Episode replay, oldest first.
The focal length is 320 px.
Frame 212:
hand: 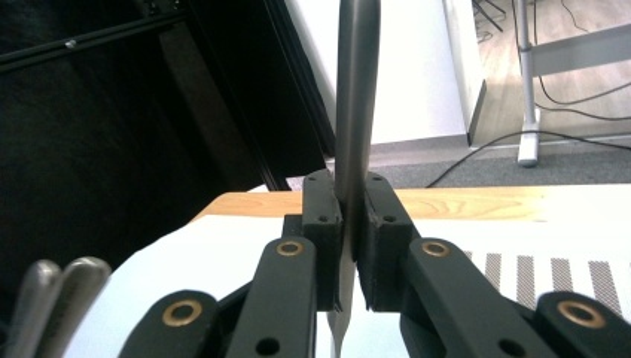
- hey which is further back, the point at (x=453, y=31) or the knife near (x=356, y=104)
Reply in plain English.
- Comparing the knife near (x=356, y=104) and the point at (x=453, y=31), the more distant object is the point at (x=453, y=31).
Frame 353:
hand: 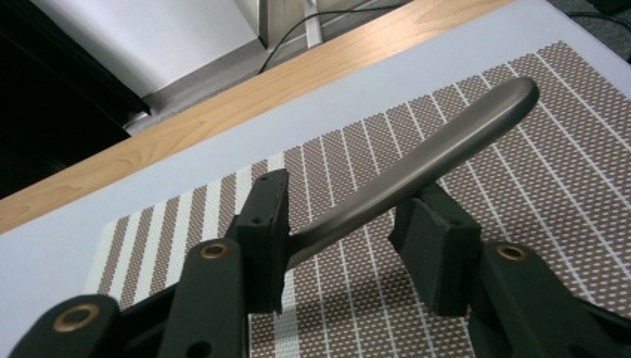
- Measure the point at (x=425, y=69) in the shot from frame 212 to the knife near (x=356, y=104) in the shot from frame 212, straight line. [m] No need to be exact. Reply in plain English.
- The estimated distance from the knife near (x=356, y=104) in the shot from frame 212 to the point at (x=425, y=69) in the shot from frame 212 is 1.7 m.
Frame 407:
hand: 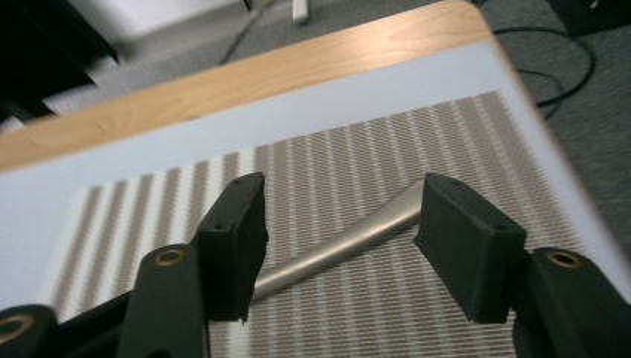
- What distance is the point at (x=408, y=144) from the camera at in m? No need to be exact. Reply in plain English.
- The distance from the camera to the point at (x=408, y=144) is 0.2 m.
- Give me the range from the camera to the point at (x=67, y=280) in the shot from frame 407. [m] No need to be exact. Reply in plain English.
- From where the picture was taken, the point at (x=67, y=280) in the shot from frame 407 is about 0.2 m away.
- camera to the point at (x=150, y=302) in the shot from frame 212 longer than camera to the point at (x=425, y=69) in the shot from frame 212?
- No.
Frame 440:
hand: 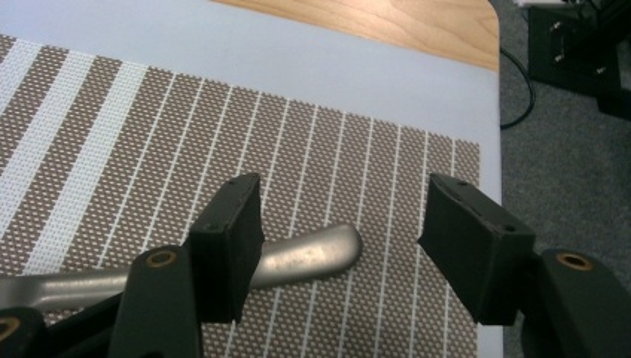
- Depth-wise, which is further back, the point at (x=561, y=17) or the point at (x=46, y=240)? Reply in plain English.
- Of the pair the point at (x=561, y=17) and the point at (x=46, y=240), the one farther out is the point at (x=561, y=17).
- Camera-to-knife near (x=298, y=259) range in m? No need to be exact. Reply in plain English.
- The depth of the knife near (x=298, y=259) is 0.1 m.
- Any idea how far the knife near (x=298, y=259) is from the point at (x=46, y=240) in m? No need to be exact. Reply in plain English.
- The actual distance between the knife near (x=298, y=259) and the point at (x=46, y=240) is close to 0.1 m.
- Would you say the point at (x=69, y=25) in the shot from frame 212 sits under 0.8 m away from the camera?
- No.
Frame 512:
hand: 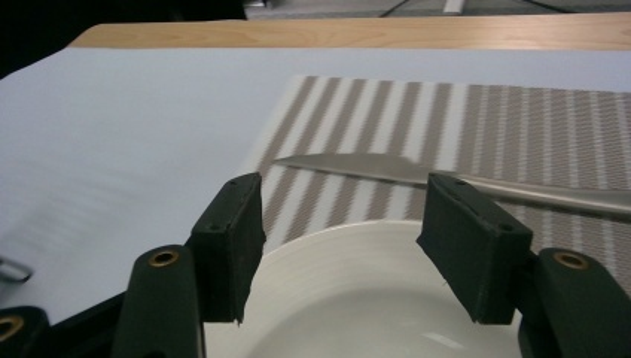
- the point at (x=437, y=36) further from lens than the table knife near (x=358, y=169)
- Yes.
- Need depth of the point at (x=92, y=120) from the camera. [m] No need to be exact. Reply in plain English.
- Along the camera's viewing axis, the point at (x=92, y=120) is 0.3 m out.
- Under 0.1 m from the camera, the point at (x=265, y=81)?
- No.
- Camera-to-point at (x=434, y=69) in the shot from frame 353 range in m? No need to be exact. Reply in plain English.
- The point at (x=434, y=69) in the shot from frame 353 has a depth from the camera of 0.2 m.
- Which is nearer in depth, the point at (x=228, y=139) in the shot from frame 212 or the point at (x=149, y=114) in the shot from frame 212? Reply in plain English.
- Between the point at (x=228, y=139) in the shot from frame 212 and the point at (x=149, y=114) in the shot from frame 212, the one more in the foreground is the point at (x=149, y=114) in the shot from frame 212.
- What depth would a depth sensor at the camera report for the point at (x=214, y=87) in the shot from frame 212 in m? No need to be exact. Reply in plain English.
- The camera sees the point at (x=214, y=87) in the shot from frame 212 at a depth of 1.5 m.
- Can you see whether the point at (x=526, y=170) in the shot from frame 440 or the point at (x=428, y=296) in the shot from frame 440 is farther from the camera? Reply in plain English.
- As for the point at (x=526, y=170) in the shot from frame 440 and the point at (x=428, y=296) in the shot from frame 440, the farther away is the point at (x=526, y=170) in the shot from frame 440.
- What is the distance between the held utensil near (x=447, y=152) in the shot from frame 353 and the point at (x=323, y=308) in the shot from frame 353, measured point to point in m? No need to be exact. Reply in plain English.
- The real-world distance between the held utensil near (x=447, y=152) in the shot from frame 353 and the point at (x=323, y=308) in the shot from frame 353 is approximately 0.1 m.
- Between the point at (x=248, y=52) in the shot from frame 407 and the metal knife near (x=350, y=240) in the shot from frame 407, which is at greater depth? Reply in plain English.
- Measured from the camera, the farther of the point at (x=248, y=52) in the shot from frame 407 and the metal knife near (x=350, y=240) in the shot from frame 407 is the point at (x=248, y=52) in the shot from frame 407.
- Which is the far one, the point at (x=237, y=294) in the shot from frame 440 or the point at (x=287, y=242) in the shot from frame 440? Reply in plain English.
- Of the point at (x=237, y=294) in the shot from frame 440 and the point at (x=287, y=242) in the shot from frame 440, the more remote from the camera is the point at (x=287, y=242) in the shot from frame 440.
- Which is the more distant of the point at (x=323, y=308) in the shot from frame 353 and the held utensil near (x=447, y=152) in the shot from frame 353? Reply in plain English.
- Between the point at (x=323, y=308) in the shot from frame 353 and the held utensil near (x=447, y=152) in the shot from frame 353, the one lying at greater depth is the point at (x=323, y=308) in the shot from frame 353.
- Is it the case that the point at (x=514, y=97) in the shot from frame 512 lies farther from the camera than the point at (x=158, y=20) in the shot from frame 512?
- No.
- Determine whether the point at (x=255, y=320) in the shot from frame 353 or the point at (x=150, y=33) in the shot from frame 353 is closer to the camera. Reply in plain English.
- Between the point at (x=255, y=320) in the shot from frame 353 and the point at (x=150, y=33) in the shot from frame 353, the one that comes first in depth is the point at (x=255, y=320) in the shot from frame 353.
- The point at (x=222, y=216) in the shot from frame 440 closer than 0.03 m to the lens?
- No.
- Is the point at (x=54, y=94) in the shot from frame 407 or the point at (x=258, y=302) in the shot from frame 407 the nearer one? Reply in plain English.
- Of the point at (x=54, y=94) in the shot from frame 407 and the point at (x=258, y=302) in the shot from frame 407, the one in front from the camera's view is the point at (x=258, y=302) in the shot from frame 407.
